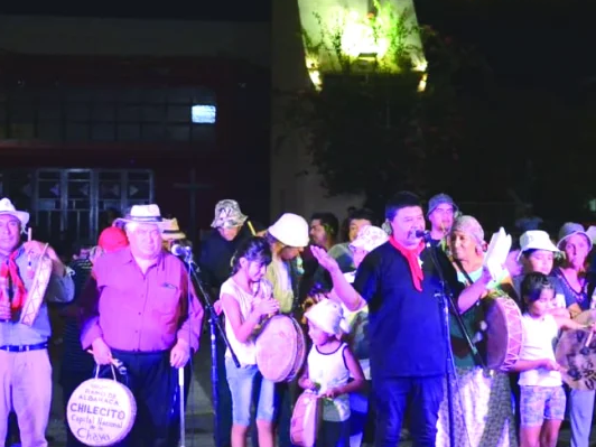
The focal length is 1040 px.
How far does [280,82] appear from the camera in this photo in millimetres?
21841

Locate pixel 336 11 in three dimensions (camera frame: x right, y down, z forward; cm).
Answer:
(64, -350, 1739)

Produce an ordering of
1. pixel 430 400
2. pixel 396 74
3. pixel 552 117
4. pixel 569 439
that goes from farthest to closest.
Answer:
1. pixel 552 117
2. pixel 396 74
3. pixel 569 439
4. pixel 430 400

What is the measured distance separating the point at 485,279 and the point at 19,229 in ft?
9.91

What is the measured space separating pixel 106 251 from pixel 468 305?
275cm

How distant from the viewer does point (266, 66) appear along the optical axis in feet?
82.9

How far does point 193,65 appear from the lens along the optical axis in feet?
81.3

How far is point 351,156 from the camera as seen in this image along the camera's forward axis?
51.9ft

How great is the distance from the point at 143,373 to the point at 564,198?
17470mm

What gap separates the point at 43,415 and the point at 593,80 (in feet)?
76.9

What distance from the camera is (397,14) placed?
668 inches

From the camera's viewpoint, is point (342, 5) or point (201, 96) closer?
point (342, 5)

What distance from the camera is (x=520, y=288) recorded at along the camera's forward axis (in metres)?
7.38

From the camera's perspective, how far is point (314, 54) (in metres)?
16.7

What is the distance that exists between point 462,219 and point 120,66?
18.7m

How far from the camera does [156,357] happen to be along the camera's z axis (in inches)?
272

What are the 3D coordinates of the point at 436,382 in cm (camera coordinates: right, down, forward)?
(87, 100, 651)

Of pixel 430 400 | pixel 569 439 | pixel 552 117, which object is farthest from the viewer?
pixel 552 117

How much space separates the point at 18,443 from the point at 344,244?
10.7 feet

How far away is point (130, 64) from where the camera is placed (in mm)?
24643

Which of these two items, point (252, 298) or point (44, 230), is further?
point (44, 230)

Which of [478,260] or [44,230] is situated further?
[44,230]

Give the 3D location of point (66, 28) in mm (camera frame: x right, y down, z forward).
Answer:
(-5520, -4646, 24942)
